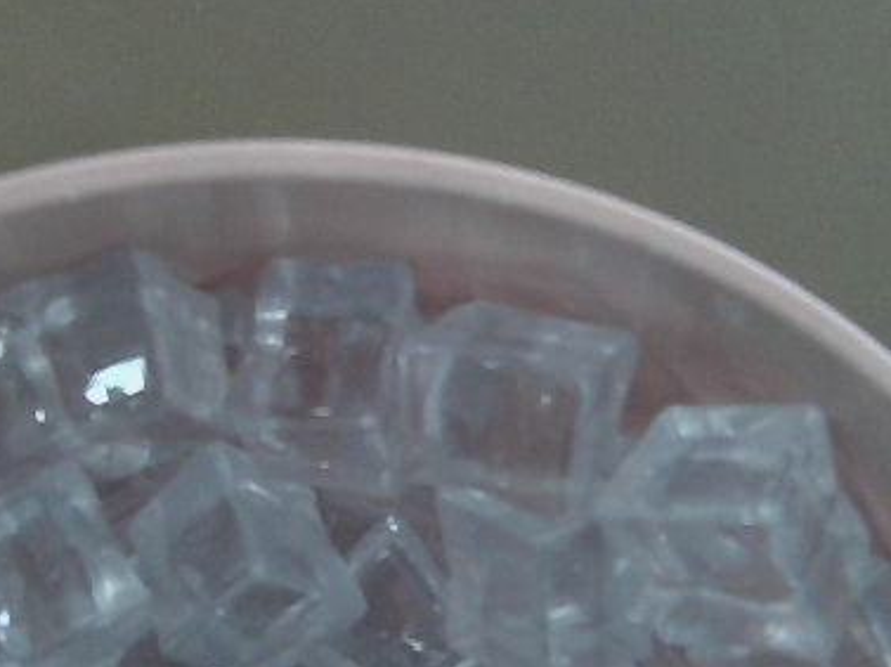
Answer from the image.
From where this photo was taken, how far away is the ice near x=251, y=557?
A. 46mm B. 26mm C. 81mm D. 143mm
D. 143mm

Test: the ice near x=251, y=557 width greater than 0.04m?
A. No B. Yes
A. No

